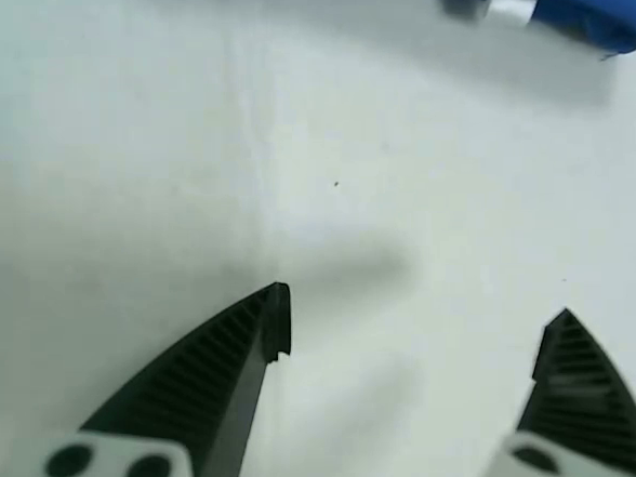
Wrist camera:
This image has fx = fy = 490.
> How far from the camera would you say the point at <229, 363> is?
A) 9.8 cm B) 20.6 cm C) 4.7 cm
A
> Give me the direct distance from the point at <371, 160> to the point at <591, 303>.
A) 18.9 cm B) 13.1 cm C) 9.1 cm D) 6.3 cm
C
> depth from camera for the point at <371, 160>
A) 24.8 cm B) 13.8 cm C) 7.6 cm D) 44.6 cm
B
